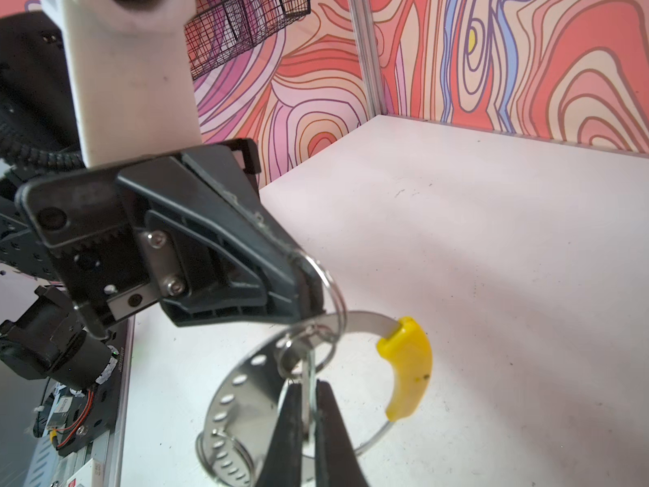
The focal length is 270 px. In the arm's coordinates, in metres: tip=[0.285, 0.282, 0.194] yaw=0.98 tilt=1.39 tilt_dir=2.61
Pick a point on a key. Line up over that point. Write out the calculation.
Key: at (308, 370)
Going straight down, the gripper lands at: (299, 397)
Error right in the picture ≈ 0.007 m
Error up in the picture ≈ 0.002 m
Picture right, in the arm's axes = (cos(yaw), sin(yaw)) = (cos(0.98), sin(0.98)) = (0.557, 0.830)
Picture up, in the arm's axes = (-sin(yaw), cos(yaw)) = (-0.830, 0.557)
Move = error right · picture right + error up · picture up = 0.007 · (0.557, 0.830) + 0.002 · (-0.830, 0.557) = (0.002, 0.007) m
Goal = tip + move = (0.285, 0.282) + (0.002, 0.007) = (0.287, 0.289) m
Length of the move = √(0.002² + 0.007²) = 0.007 m
Lined up to begin with (within 0.02 m)? 0.007 < 0.02, so yes
